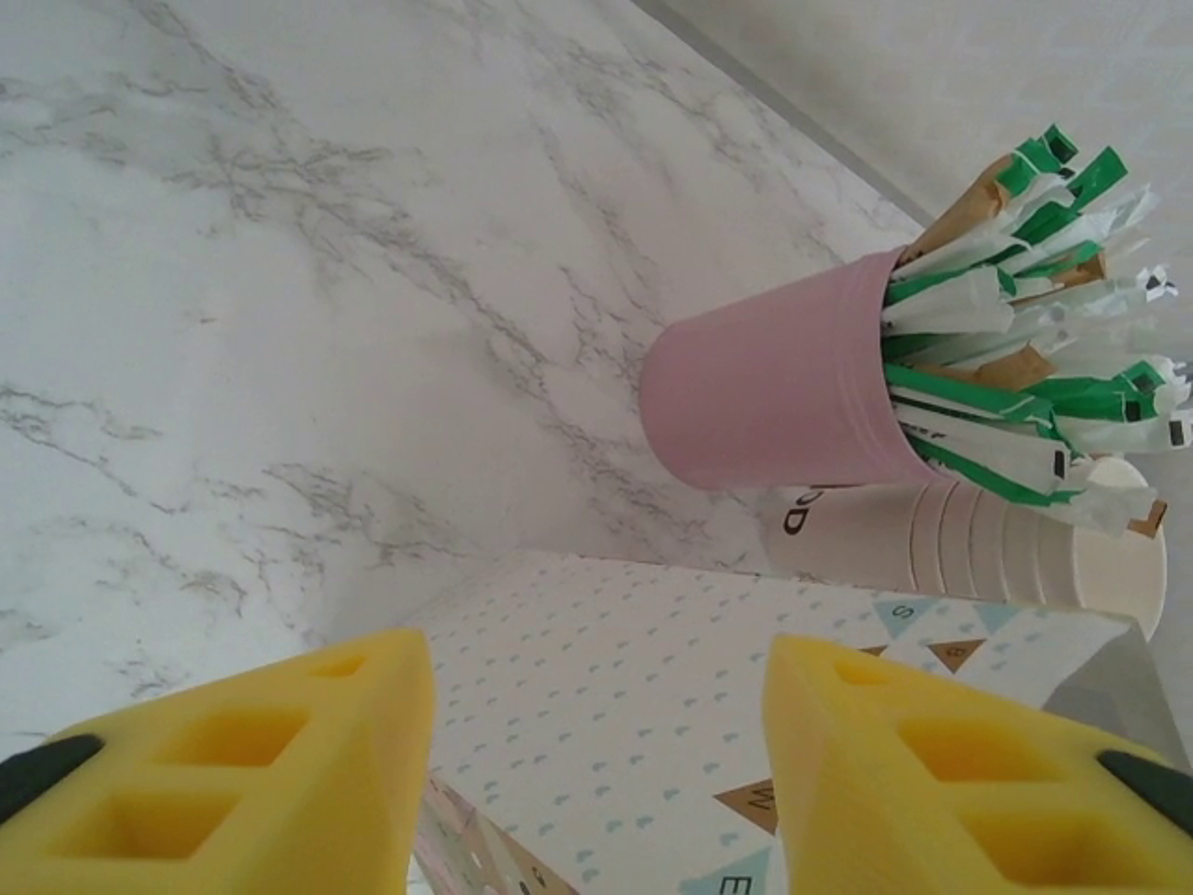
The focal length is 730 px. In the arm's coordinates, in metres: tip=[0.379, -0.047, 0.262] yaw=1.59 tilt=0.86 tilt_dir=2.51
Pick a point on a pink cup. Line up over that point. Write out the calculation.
Pink cup: pixel (765, 390)
Going straight down, the gripper lands at: (259, 580)
Gap right in the picture ≈ 0.199 m
Gap up in the picture ≈ 0.090 m
Picture right, in the arm's axes = (cos(yaw), sin(yaw)) = (cos(1.59), sin(1.59)) = (-0.019, 1.000)
Picture up, in the arm's axes = (-sin(yaw), cos(yaw)) = (-1.000, -0.019)
Move = gap right × picture right + gap up × picture up = 0.199 × (-0.019, 1.000) + 0.090 × (-1.000, -0.019) = (-0.094, 0.197) m
New position = tip + move = (0.379, -0.047) + (-0.094, 0.197) = (0.285, 0.150) m
Distance to move = √((-0.094)² + 0.197²) = 0.218 m
Lined up to begin with (within 0.02 m)? 0.218 ≥ 0.02, so no
